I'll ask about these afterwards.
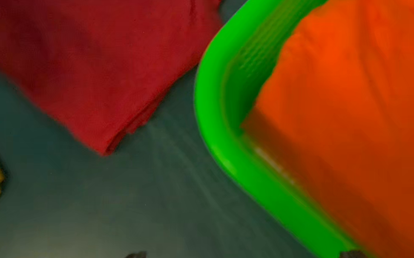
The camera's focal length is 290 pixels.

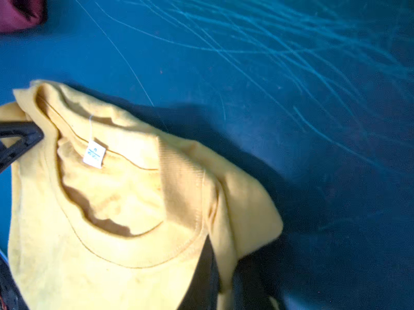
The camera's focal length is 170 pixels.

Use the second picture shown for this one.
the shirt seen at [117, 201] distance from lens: 131 millimetres
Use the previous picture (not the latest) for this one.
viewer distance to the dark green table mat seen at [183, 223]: 266 millimetres
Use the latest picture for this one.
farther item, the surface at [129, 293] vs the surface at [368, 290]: the surface at [129, 293]
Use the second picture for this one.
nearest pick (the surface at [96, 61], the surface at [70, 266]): the surface at [96, 61]
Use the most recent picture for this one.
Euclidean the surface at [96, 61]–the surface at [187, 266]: 148 millimetres
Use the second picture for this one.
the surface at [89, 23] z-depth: 132 millimetres
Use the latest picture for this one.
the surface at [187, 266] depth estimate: 106 millimetres
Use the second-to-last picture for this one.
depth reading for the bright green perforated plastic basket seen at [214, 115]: 193 millimetres
